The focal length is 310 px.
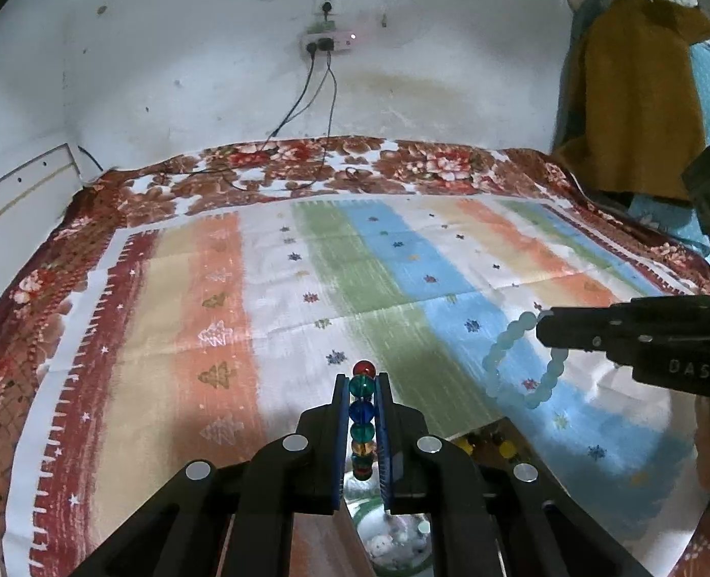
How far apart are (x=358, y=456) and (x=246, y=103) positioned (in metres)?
1.127

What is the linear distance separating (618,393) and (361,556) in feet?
1.207

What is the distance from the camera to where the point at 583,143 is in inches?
41.84

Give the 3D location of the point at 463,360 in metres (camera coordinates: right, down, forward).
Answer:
(0.128, 0.084, 0.348)

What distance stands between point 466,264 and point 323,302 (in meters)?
0.270

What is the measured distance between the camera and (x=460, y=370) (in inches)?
13.18

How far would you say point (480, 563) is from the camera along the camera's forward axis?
0.036 metres

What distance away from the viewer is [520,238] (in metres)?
0.659

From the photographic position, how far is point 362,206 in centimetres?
72.2

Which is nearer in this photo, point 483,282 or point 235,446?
point 235,446

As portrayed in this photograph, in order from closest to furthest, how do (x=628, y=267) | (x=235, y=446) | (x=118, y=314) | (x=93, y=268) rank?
1. (x=235, y=446)
2. (x=118, y=314)
3. (x=93, y=268)
4. (x=628, y=267)

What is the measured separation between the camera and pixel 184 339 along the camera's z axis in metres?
0.342

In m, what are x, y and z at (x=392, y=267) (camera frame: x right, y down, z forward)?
(0.062, -0.034, 0.506)

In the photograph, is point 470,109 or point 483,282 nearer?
point 483,282

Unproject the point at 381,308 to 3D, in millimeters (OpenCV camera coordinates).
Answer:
(36, 26, 421)

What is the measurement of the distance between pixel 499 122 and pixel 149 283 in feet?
4.660

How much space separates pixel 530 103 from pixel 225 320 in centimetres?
155.0

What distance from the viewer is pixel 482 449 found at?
0.657ft

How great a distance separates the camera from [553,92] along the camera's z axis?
3.607 feet

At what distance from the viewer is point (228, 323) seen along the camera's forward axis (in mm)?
371

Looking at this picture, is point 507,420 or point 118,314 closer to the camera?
point 507,420

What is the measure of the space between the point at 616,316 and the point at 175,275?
0.545 meters

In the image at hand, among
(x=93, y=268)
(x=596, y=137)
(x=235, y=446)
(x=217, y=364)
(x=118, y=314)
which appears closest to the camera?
(x=235, y=446)
